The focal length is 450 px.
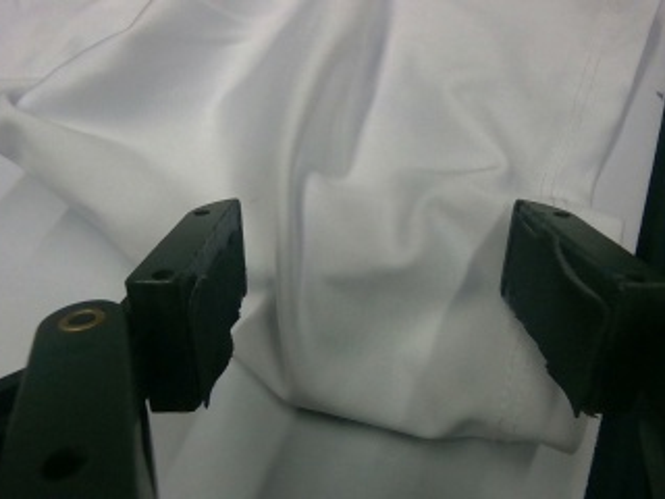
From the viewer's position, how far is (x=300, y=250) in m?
0.105

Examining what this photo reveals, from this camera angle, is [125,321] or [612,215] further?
[612,215]

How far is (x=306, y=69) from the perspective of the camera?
13.4cm

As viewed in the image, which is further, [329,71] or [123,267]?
[329,71]

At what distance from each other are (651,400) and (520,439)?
0.040 m

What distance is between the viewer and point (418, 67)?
0.136 metres

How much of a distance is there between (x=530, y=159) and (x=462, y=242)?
0.038 meters

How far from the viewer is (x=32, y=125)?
0.362 feet

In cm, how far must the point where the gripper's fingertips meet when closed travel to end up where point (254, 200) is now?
3.6

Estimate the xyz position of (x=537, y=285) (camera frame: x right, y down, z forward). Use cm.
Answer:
(4.2, 0.7, 9.0)

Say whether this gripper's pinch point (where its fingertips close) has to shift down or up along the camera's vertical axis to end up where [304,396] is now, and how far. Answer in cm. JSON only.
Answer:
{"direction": "down", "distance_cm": 3.0}

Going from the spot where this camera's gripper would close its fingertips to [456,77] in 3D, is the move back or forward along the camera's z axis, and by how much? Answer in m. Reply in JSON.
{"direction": "forward", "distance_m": 0.023}

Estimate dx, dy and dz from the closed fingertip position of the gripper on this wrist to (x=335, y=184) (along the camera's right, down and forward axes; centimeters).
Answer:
(-1.2, -1.9, 0.5)

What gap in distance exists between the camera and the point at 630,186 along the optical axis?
0.126m

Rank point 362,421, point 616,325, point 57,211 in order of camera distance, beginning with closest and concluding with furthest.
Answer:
1. point 616,325
2. point 362,421
3. point 57,211

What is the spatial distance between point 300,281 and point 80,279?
0.058 m

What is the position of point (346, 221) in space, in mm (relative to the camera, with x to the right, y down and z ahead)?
(3, -7, 107)

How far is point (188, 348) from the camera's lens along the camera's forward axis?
0.074 meters

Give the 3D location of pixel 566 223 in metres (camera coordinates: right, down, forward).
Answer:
(0.047, -0.005, 0.090)

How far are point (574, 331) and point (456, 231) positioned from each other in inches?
1.47

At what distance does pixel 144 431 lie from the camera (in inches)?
2.23

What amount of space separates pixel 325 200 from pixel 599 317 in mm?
64

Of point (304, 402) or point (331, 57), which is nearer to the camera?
point (304, 402)

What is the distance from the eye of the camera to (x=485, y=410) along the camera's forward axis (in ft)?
0.342

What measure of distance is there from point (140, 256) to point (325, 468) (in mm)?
64

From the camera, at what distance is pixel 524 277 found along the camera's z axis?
0.312 feet

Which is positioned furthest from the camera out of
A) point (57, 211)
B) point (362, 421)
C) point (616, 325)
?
point (57, 211)
